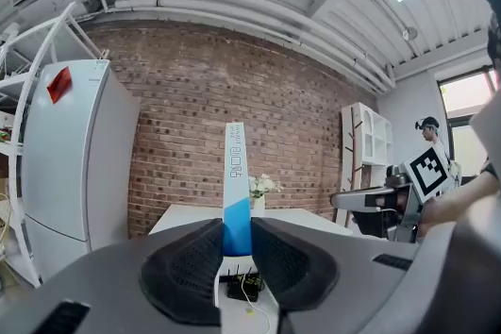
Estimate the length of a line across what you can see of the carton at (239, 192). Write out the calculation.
True size ≈ 2.2 cm
Edges: (224, 192), (249, 192)
Size in the image = 249 − 224 = 25 px
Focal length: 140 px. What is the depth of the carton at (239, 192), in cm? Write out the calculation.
Depth = focal length × true size / size in the image = 140 × 2.2 / 25 = 12.3 cm
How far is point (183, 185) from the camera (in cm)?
108.3
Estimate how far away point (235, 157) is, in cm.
13.8
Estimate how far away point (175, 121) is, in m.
1.109
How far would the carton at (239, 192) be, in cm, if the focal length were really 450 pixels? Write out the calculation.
Depth = focal length × true size / size in the image = 450 × 2.2 / 25 = 39.6 cm
